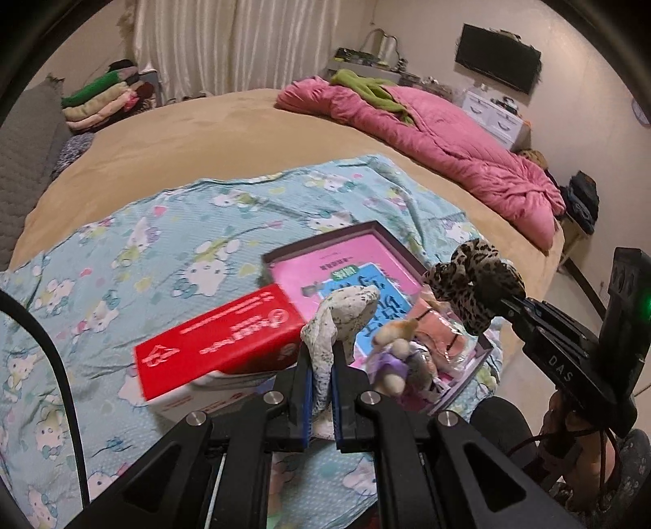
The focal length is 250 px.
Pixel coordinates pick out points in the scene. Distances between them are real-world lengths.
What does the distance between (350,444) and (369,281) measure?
1.084 ft

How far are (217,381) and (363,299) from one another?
0.156 m

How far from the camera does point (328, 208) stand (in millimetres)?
496

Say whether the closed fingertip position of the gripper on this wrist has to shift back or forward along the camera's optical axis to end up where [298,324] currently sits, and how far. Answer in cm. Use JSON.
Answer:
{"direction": "forward", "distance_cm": 10.2}

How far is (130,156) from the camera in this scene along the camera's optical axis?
1.916ft

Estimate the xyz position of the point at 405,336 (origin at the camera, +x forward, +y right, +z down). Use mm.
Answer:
(248, 86, 54)

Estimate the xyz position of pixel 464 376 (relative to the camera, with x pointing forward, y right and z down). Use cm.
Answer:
(28.7, 19.4, 12.6)

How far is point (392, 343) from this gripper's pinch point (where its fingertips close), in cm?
12.9

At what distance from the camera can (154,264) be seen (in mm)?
357

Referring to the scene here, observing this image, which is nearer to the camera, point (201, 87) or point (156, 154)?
point (156, 154)

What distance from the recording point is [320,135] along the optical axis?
2.504 feet

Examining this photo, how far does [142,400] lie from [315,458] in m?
0.221

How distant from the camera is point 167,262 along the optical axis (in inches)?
14.33

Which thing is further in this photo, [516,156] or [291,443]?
[516,156]

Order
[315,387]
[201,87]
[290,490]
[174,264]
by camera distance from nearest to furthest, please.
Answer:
[315,387] < [290,490] < [174,264] < [201,87]

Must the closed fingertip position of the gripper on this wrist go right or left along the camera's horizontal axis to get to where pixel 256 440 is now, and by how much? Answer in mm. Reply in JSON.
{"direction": "left", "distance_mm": 19}

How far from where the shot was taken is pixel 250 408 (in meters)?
0.074

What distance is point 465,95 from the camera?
1372 millimetres

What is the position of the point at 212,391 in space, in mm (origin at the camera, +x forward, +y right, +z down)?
(202, -103, 99)

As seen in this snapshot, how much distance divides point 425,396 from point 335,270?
22.6cm

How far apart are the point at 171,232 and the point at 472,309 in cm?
48.2

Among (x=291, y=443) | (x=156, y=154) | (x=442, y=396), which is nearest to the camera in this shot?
(x=291, y=443)

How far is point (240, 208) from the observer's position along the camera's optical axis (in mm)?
467

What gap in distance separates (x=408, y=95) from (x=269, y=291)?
1175 millimetres

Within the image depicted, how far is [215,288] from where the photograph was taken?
34.8cm

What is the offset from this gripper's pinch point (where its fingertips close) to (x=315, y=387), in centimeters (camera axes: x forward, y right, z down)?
(-2.8, -0.3, 1.0)

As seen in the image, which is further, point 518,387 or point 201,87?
point 201,87
